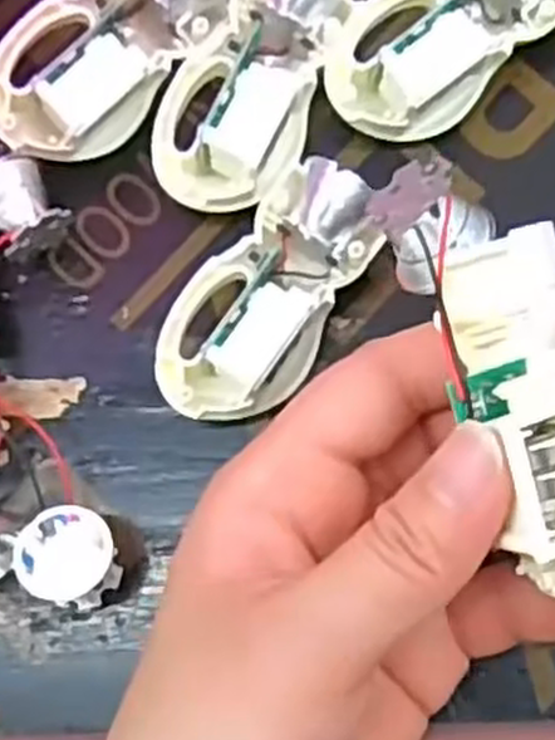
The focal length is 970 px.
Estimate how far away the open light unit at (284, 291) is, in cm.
23.7
